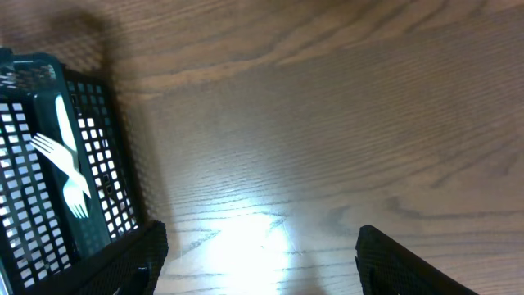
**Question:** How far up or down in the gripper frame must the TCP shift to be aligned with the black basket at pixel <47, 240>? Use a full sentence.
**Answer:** The up/down move of the end effector in its own frame that lines it up with the black basket at pixel <47, 240> is 16.5 centimetres down.

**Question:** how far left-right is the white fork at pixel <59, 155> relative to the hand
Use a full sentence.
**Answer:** Measured sideways from the fingers, the position of the white fork at pixel <59, 155> is 24.6 centimetres left.

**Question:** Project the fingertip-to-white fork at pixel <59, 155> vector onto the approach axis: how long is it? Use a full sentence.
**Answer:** Moving straight along its axis, the tool tip reaches the level of the white fork at pixel <59, 155> after 21.4 centimetres.

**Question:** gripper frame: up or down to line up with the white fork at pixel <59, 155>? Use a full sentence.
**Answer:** In the end effector's frame, pointing straight at the white fork at pixel <59, 155> requires the gripper to move down.

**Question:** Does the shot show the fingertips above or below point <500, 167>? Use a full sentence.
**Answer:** The fingertips appear below point <500, 167> in the shot.

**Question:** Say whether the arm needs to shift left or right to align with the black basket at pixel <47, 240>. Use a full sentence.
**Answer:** From the hand's current position, the black basket at pixel <47, 240> is to the left.

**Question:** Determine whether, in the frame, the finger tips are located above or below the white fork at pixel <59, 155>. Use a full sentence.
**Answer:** The finger tips appear below the white fork at pixel <59, 155> in the frame.

